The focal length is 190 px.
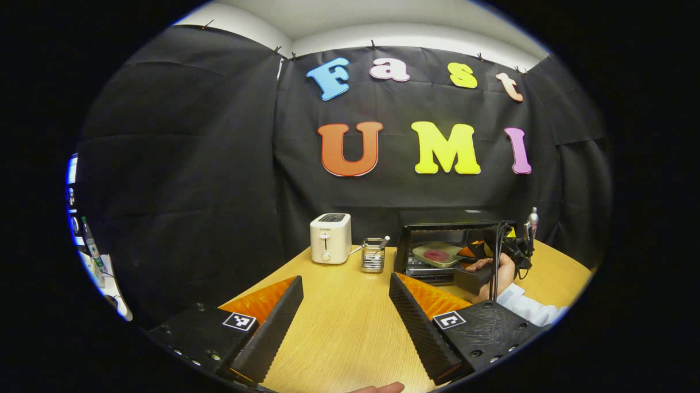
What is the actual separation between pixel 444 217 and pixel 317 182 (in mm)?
568

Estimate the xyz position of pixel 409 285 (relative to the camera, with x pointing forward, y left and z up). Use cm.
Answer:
(11.5, -4.4, -7.4)

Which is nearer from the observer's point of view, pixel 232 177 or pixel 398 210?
pixel 232 177

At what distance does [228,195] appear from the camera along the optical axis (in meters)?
0.614

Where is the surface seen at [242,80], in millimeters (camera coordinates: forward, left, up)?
(571, 493, 615)

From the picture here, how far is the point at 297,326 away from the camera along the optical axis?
0.829 ft

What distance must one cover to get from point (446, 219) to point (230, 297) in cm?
92.1

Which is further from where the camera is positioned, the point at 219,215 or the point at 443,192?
the point at 443,192

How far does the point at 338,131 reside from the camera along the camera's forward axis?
2.641ft

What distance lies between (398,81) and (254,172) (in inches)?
34.45

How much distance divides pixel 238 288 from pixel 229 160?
64.3 centimetres

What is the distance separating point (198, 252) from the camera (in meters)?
0.500

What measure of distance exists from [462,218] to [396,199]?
365 millimetres

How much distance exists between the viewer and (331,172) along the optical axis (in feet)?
2.665

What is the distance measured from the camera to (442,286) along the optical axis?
0.373m

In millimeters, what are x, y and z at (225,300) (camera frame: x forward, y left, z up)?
(552, 562, -534)

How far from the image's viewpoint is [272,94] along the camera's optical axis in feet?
2.376

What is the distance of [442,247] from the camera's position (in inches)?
19.97

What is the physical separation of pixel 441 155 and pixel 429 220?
18.35 inches

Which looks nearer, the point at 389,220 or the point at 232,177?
the point at 232,177

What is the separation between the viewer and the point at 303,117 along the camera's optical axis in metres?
0.812
